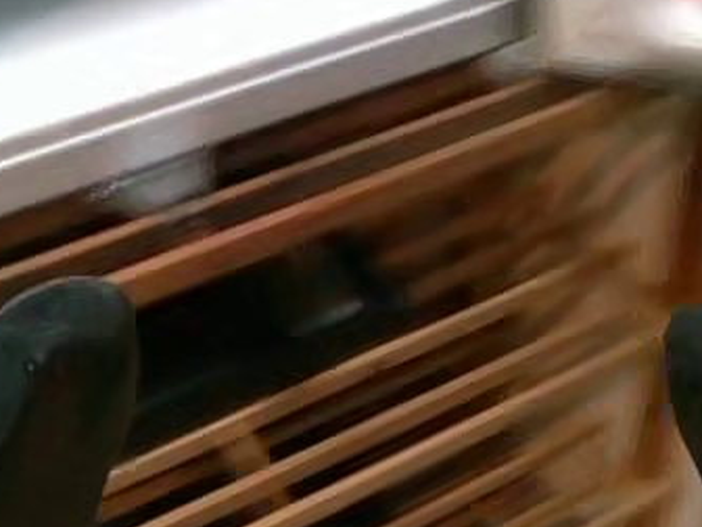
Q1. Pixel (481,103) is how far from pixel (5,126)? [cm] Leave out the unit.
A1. 20.8

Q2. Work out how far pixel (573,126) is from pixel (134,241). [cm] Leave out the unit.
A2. 20.6

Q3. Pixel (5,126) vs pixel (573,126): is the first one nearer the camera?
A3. Yes

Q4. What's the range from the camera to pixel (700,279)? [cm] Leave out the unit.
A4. 55.0

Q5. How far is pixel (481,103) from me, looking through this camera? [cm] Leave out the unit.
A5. 39.5

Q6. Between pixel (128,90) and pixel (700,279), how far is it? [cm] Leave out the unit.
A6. 38.5

